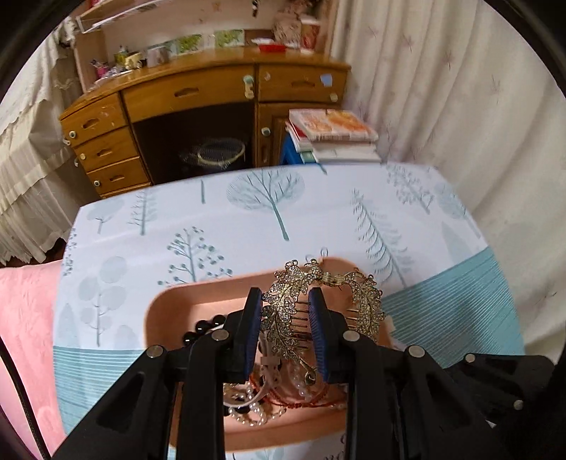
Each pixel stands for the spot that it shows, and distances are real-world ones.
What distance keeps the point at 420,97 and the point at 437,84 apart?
0.071 meters

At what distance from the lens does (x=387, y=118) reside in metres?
0.593

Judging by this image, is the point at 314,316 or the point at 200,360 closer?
the point at 200,360

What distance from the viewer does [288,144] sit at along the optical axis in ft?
2.310

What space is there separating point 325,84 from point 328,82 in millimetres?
12

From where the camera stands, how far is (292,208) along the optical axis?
0.254 meters

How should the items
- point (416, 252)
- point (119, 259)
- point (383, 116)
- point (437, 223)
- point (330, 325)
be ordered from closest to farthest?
point (330, 325)
point (119, 259)
point (416, 252)
point (437, 223)
point (383, 116)

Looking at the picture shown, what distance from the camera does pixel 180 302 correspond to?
162 mm

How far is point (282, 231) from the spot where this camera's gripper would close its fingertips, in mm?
114

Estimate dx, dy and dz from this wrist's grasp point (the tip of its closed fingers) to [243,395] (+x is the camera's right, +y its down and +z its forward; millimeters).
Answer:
(-30, 87, 8)

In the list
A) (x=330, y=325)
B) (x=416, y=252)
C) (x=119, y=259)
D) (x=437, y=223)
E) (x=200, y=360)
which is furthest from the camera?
(x=437, y=223)

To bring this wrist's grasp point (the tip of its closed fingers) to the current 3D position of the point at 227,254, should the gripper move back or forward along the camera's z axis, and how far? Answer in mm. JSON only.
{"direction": "forward", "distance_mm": 85}

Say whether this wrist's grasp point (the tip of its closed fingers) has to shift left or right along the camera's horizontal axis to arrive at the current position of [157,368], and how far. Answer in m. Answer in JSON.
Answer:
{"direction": "left", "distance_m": 0.042}

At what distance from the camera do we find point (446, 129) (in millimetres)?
346

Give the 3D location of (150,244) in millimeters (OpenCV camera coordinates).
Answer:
(-148, 5, 214)

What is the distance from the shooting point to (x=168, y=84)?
52.3 cm

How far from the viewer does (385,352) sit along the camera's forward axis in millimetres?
70

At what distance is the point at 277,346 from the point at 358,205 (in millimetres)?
208

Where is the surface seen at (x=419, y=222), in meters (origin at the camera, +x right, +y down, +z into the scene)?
(0.193, -0.025, 0.260)

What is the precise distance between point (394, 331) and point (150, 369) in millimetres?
205

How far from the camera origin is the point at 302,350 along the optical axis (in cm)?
12.0

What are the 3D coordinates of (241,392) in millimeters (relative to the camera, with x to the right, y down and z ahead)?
(-32, 121, 141)

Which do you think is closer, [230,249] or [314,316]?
[314,316]

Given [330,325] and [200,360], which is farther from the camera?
[330,325]

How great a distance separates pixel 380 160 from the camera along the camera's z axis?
23.94 inches

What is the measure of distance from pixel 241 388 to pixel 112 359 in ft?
0.443

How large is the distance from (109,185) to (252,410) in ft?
3.610
